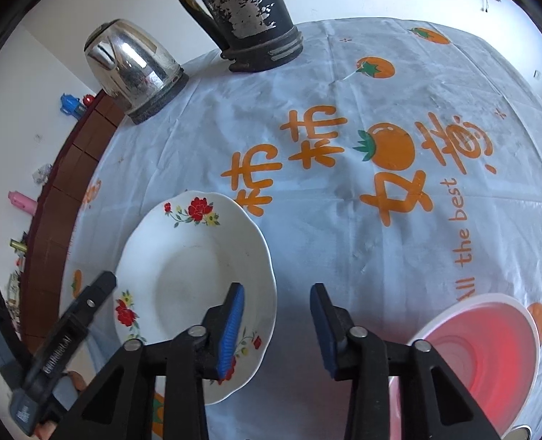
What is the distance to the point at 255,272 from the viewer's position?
144 millimetres

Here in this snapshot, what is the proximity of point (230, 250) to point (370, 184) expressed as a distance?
122mm

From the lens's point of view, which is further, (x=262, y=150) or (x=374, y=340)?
(x=262, y=150)

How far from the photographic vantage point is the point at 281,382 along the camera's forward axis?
12.8 cm

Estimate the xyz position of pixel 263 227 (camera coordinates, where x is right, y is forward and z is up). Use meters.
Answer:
(-0.006, 0.181, -0.006)

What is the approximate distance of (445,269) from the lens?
0.118 metres

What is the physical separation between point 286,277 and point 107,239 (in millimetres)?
281

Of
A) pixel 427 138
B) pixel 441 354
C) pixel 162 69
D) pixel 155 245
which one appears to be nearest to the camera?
pixel 441 354

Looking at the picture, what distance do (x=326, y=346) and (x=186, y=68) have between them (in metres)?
0.606

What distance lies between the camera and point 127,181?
0.300 meters

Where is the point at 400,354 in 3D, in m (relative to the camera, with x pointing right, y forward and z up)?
(0.047, 0.059, -0.048)

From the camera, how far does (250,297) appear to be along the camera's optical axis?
0.148 meters

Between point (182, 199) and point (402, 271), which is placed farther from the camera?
point (182, 199)

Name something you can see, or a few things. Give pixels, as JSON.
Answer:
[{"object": "red bowl", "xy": [489, 347]}, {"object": "round metal lid", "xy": [518, 438]}]

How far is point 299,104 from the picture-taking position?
0.738 ft

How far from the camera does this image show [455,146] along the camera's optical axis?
0.476ft

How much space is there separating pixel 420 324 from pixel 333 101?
22.5cm

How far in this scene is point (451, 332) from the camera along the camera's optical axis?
0.094 metres
